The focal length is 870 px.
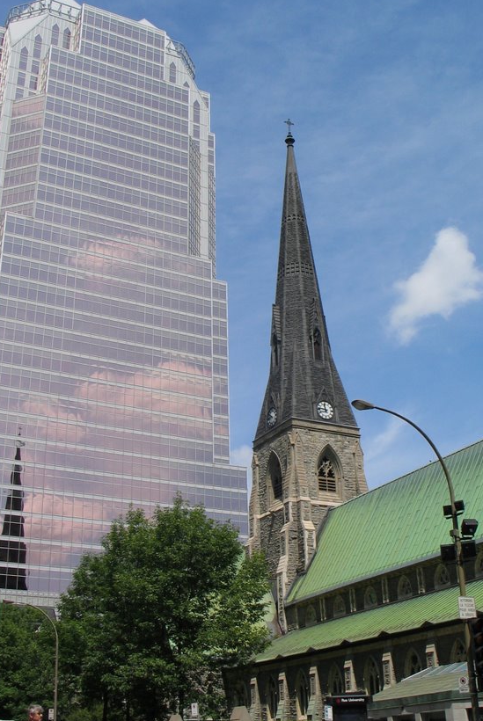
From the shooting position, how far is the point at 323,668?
50.4 m

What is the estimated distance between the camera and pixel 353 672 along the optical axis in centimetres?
4704

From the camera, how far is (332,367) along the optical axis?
253ft

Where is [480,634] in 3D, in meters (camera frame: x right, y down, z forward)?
(5.12, 5.87, 18.75)

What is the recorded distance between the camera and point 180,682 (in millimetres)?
44103

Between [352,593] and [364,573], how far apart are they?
1.91 metres

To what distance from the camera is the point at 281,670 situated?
54999 millimetres

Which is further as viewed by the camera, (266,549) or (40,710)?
(266,549)

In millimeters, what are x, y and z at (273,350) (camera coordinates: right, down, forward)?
(2883, -898, 79520)

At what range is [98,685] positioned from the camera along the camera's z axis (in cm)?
4845

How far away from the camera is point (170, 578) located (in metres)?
45.7

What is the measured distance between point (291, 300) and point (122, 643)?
40.7m

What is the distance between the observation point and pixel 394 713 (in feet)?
95.5

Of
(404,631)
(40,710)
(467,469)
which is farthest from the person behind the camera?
(467,469)

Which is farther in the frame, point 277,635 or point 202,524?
point 277,635

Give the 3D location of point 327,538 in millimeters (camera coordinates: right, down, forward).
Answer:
(6367, 13175, 64596)

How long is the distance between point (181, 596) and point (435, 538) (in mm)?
14572

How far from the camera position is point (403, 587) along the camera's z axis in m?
50.4

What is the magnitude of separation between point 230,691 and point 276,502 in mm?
15621

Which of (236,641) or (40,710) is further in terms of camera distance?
(236,641)

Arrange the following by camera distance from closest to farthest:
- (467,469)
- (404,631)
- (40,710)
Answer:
(40,710), (404,631), (467,469)

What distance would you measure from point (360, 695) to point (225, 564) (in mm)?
22388

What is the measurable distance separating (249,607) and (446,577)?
10759 millimetres
